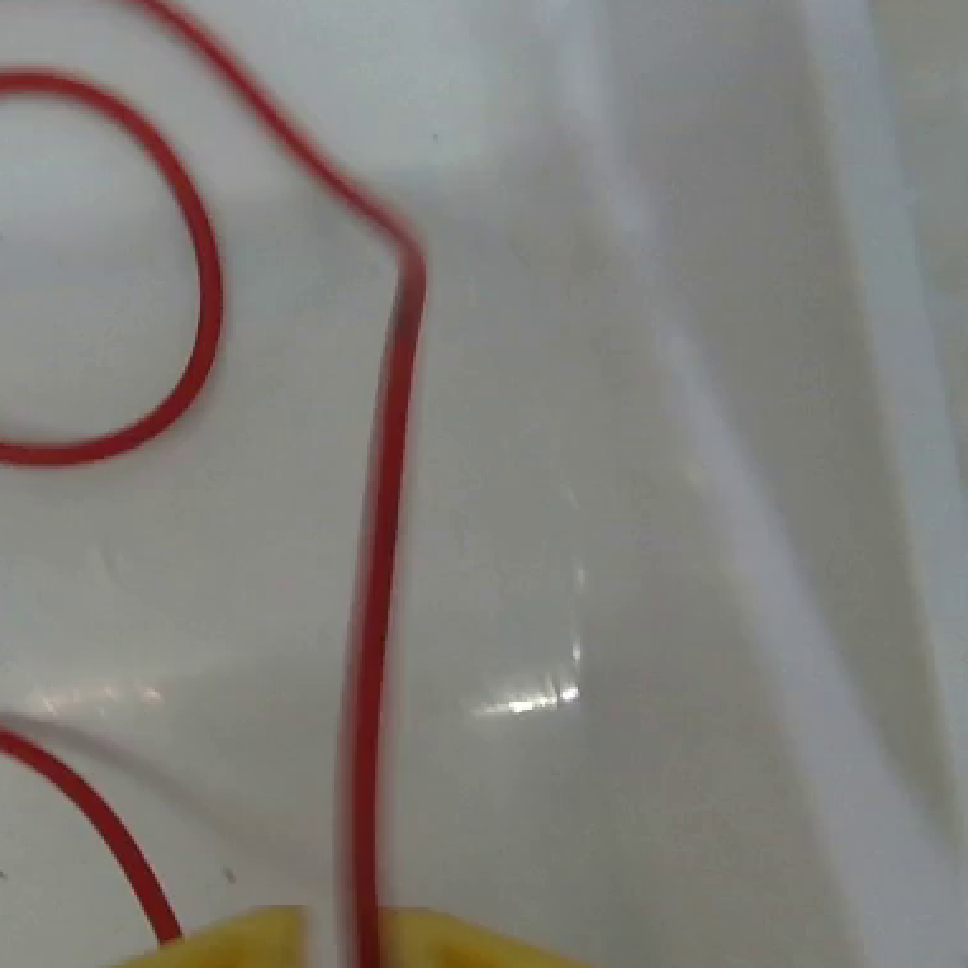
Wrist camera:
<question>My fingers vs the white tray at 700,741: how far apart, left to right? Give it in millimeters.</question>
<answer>right 52 mm</answer>
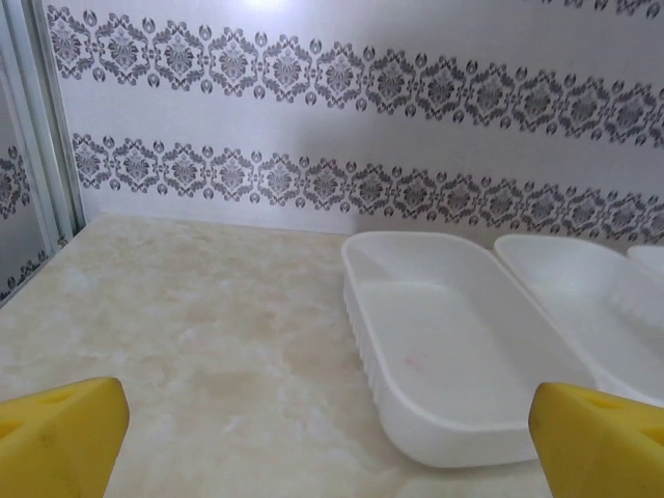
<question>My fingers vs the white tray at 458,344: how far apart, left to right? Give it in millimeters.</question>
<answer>right 127 mm</answer>
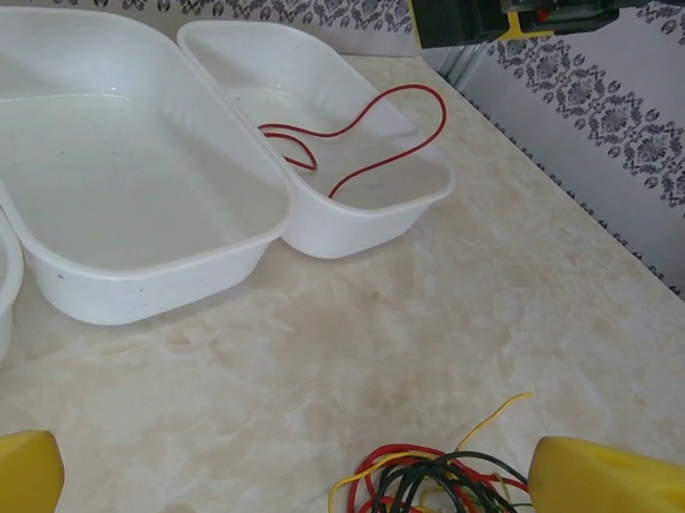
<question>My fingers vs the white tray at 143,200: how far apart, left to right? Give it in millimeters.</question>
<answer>left 109 mm</answer>
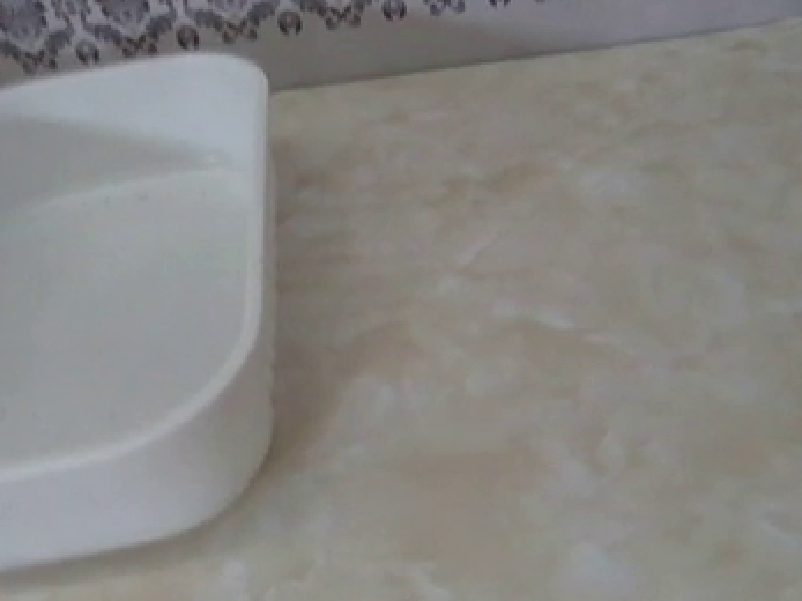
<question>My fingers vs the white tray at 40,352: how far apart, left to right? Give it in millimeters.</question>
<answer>left 163 mm</answer>
